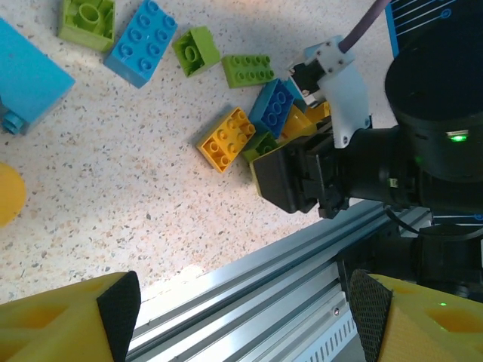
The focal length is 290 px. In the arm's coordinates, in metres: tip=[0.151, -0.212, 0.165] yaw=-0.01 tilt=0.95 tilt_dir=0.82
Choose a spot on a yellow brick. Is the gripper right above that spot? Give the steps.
Yellow brick: at (226, 139)
Spot straight below the gripper: (96, 256)
Offset right in the picture ≈ 0.095 m
Offset up in the picture ≈ 0.099 m
Picture right, in the arm's axes = (cos(yaw), sin(yaw)) = (cos(-0.01), sin(-0.01)) = (1.000, -0.010)
Picture up, in the arm's axes = (-sin(yaw), cos(yaw)) = (0.010, 1.000)
Move = offset right × picture right + offset up × picture up = 0.095 × (1.000, -0.010) + 0.099 × (0.010, 1.000) = (0.096, 0.098) m
Target = tip + move = (0.151, -0.212) + (0.096, 0.098) = (0.247, -0.114) m
Length of the move = √(0.096² + 0.098²) = 0.137 m
Lined up (within 0.02 m)? 0.137 ≥ 0.02, so no
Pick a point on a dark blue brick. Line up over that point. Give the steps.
Dark blue brick: at (273, 105)
Spot straight below the gripper: (96, 256)
Offset right in the picture ≈ 0.160 m
Offset up in the picture ≈ 0.151 m
Picture right, in the arm's axes = (cos(yaw), sin(yaw)) = (cos(-0.01), sin(-0.01)) = (1.000, -0.010)
Picture up, in the arm's axes = (-sin(yaw), cos(yaw)) = (0.010, 1.000)
Move = offset right × picture right + offset up × picture up = 0.160 × (1.000, -0.010) + 0.151 × (0.010, 1.000) = (0.162, 0.149) m
Target = tip + move = (0.151, -0.212) + (0.162, 0.149) = (0.313, -0.063) m
Length of the move = √(0.162² + 0.149²) = 0.220 m
Lined up before the move (within 0.02 m)? 0.220 ≥ 0.02, so no
